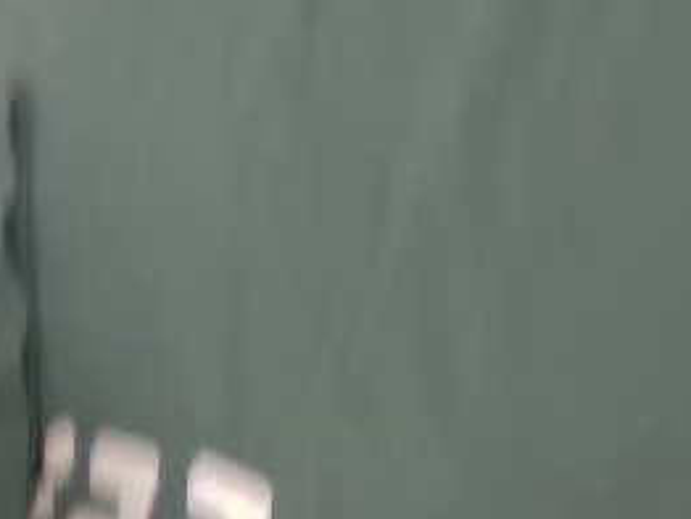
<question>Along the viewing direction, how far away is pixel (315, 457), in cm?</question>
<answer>37.8 cm</answer>
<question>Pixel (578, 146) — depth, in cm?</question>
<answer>35.3 cm</answer>
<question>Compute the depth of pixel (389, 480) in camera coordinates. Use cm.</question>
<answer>36.2 cm</answer>
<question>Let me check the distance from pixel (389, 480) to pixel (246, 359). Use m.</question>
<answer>0.060 m</answer>
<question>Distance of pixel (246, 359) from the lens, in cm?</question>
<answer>40.3 cm</answer>
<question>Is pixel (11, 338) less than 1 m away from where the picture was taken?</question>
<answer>yes</answer>
